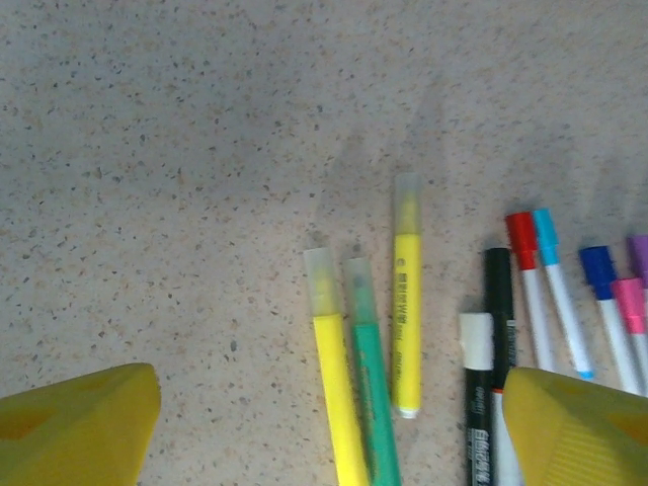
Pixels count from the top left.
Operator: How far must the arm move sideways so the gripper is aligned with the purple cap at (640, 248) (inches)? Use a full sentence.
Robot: With respect to the gripper tips, the lateral displacement of the purple cap at (640, 248) is 7.9 in right.
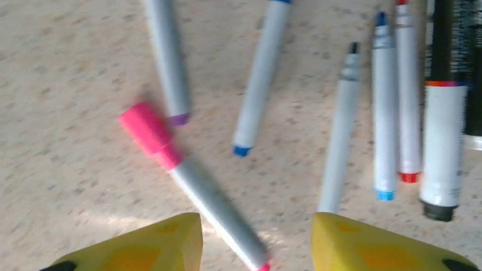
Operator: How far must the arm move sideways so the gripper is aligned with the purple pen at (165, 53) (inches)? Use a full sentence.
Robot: With respect to the gripper tips, the lateral displacement of the purple pen at (165, 53) is 1.7 in left.
